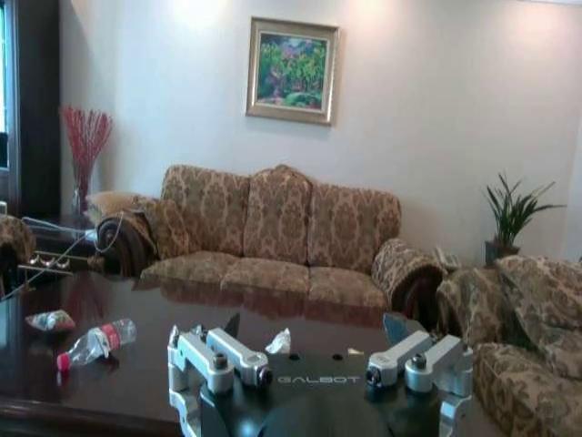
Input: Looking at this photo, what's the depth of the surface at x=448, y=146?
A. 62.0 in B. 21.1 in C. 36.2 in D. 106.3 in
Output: D
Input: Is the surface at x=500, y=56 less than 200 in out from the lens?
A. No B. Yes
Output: B
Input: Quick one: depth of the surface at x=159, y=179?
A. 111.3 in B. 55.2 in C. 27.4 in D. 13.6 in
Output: A
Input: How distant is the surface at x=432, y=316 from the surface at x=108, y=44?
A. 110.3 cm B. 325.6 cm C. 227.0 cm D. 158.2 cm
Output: B
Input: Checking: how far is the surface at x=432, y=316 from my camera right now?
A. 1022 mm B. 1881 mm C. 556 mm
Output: B
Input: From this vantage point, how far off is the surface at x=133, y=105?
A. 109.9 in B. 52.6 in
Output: A
